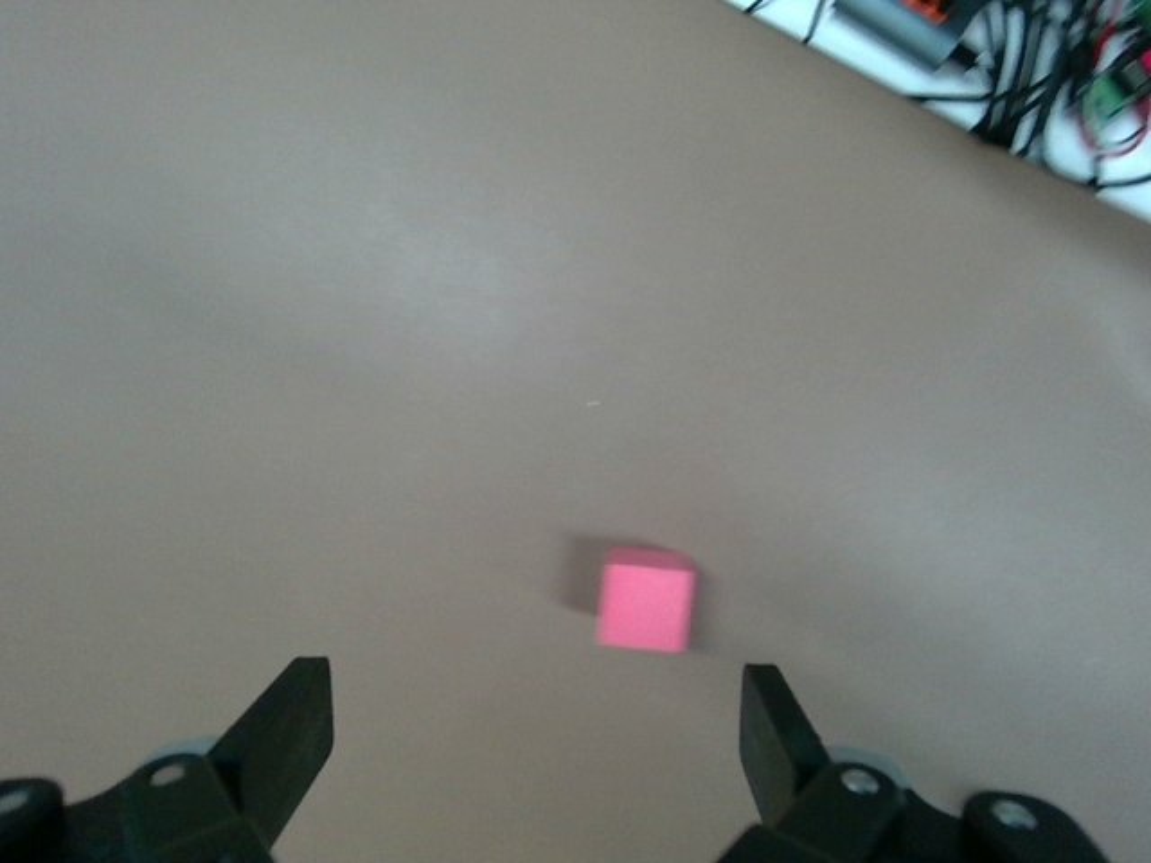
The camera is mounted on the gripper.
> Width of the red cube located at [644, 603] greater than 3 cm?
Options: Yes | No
Yes
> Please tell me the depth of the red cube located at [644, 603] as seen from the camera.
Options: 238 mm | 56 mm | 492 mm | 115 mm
492 mm
